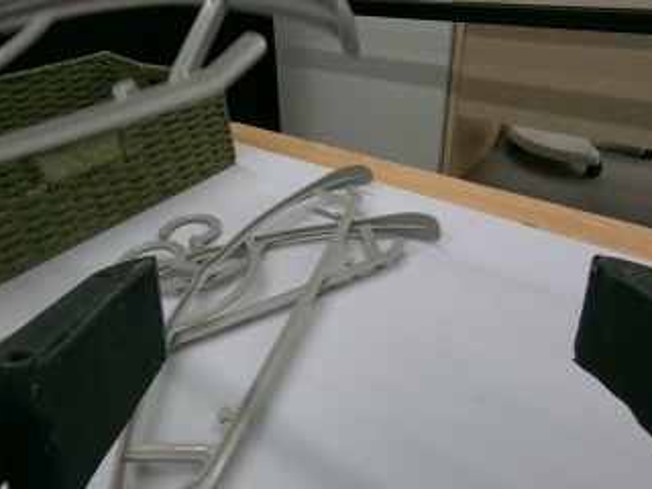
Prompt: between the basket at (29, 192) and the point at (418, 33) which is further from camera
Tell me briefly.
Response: Probably the point at (418, 33).

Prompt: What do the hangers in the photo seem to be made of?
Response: They seem to be made of plastic.

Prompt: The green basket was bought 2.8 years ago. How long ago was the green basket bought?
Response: 2.8 years ago

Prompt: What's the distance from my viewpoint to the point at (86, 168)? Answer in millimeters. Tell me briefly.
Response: Maybe 441 millimetres.

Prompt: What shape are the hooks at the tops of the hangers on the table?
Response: They are curved, like an open loop.

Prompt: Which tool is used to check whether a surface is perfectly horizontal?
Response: A spirit level

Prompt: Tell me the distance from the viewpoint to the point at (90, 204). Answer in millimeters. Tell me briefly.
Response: Around 454 millimetres.

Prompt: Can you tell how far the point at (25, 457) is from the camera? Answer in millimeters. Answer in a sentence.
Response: The point at (25, 457) sits about 60 millimetres away.

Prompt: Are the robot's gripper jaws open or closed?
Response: The gripper jaws are open, with a wide gap between them.

